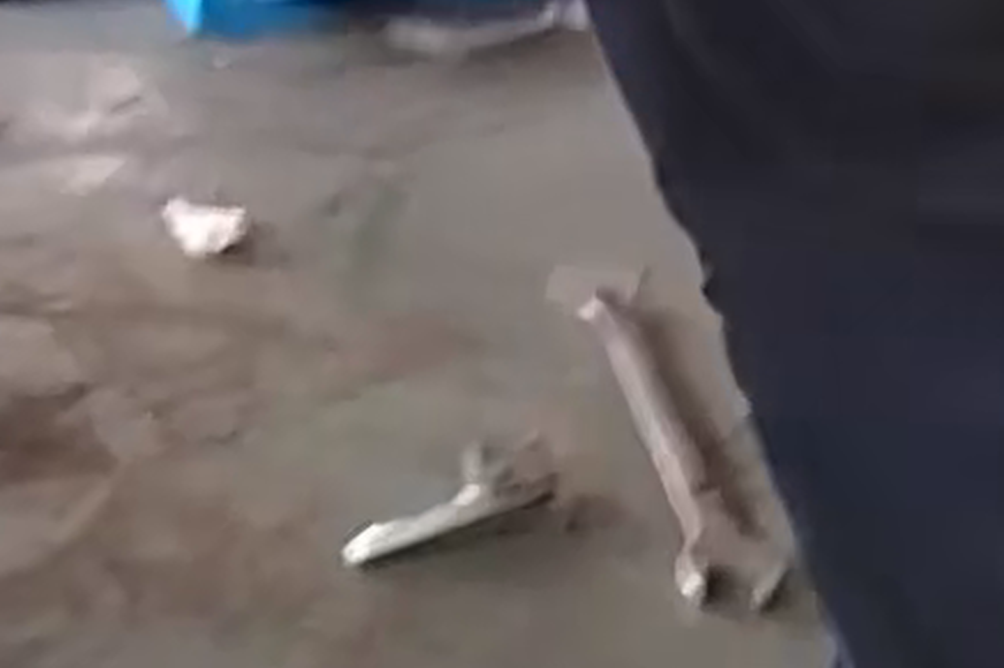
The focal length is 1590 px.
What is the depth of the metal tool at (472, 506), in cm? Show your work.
Edge pixels: (341, 556), (553, 461)
True size parallel to the image plane ≈ 14.9 cm
Size in pixels = sqrt((553 - 341)^2 + (556 - 461)^2) = 232 px
Distance = focal length * true size / size in pixels = 1590 * 14.9 / 232 = 102.1 cm
